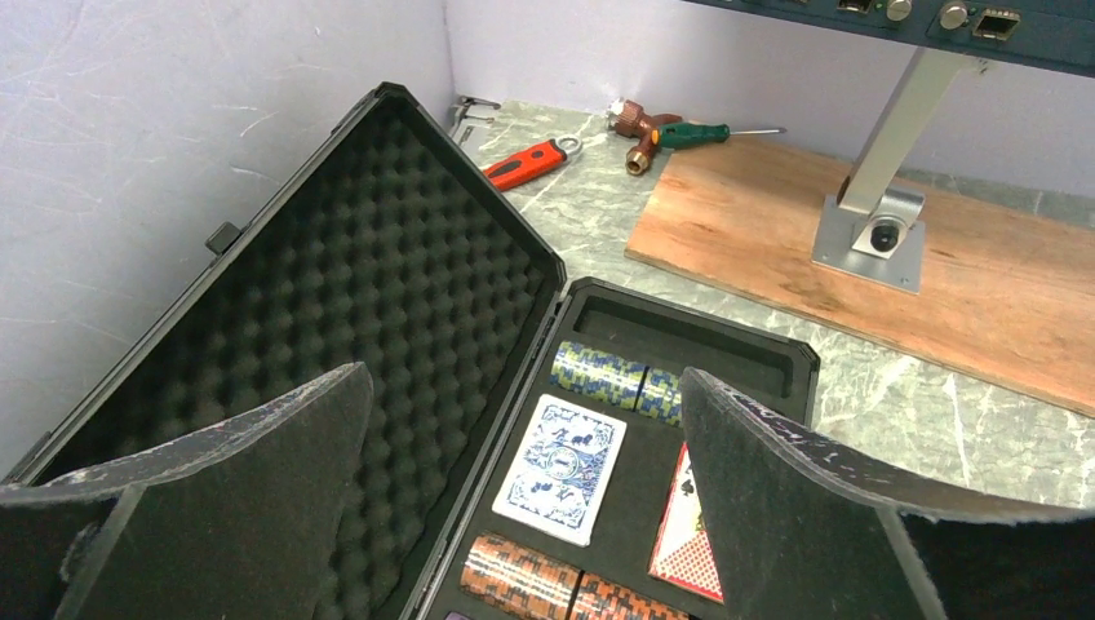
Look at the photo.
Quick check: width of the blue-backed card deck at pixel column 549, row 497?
It's about 6.5 centimetres across.

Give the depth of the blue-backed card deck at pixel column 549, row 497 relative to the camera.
It's roughly 37.1 centimetres from the lens.

